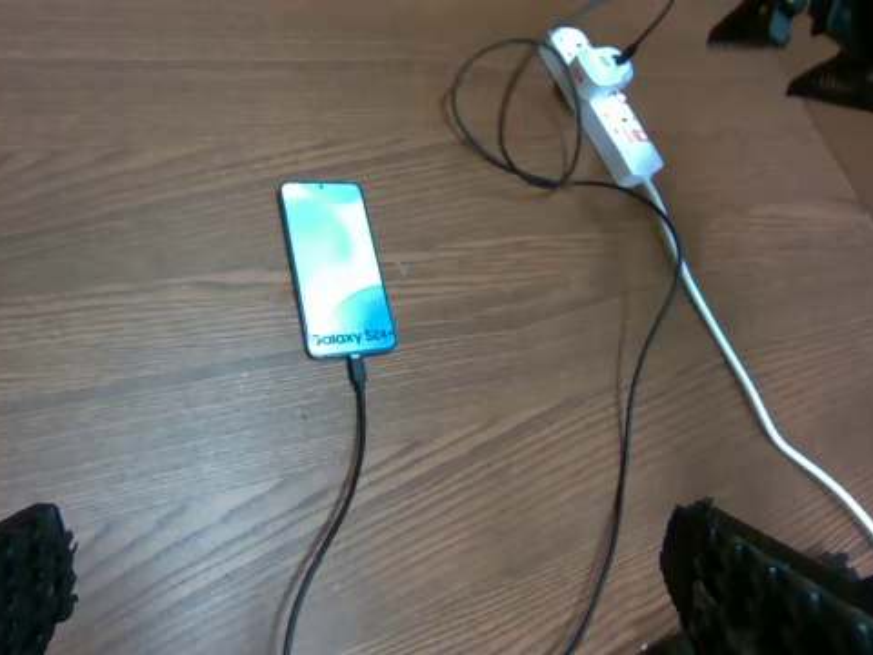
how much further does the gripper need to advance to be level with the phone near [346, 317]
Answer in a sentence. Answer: Along where the gripper points, the separation between its tips and the phone near [346, 317] is 361 mm.
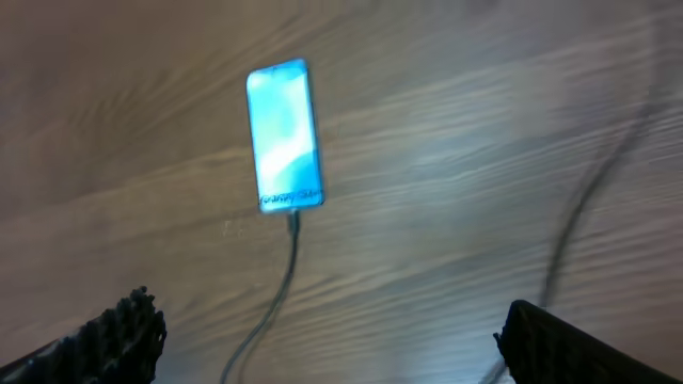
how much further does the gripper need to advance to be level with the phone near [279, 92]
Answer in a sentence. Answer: Along where the gripper points, the separation between its tips and the phone near [279, 92] is 316 mm.
